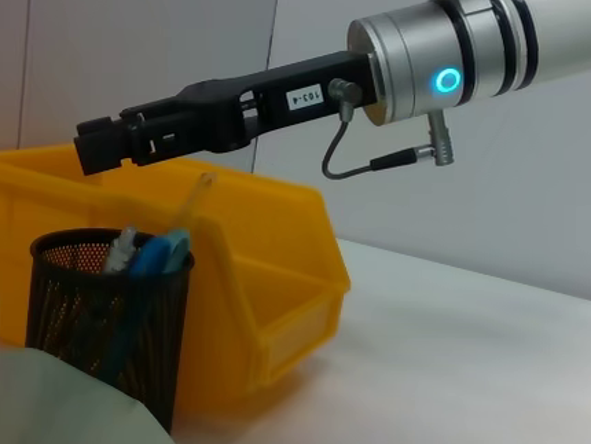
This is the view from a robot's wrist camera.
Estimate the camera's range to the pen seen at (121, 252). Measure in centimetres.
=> about 41.6 centimetres
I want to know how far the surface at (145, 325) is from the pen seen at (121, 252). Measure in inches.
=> about 1.5 inches
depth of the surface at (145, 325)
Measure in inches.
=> about 16.2 inches
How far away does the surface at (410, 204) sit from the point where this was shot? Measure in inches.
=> about 35.4 inches
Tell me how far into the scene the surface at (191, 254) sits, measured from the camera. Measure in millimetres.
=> about 442 millimetres
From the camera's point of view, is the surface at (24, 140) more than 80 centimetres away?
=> no
